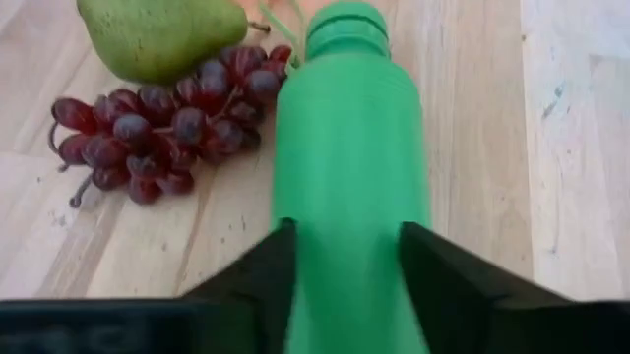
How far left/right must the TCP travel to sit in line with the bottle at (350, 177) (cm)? right: 0.1
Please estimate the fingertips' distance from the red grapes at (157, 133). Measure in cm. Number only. 12.0
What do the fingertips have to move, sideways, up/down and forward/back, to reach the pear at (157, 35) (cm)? left: 9.8, up: 6.8, forward: 9.1
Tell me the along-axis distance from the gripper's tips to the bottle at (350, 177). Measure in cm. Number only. 0.7
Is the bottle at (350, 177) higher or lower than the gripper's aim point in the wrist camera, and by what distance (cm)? up: 1.7
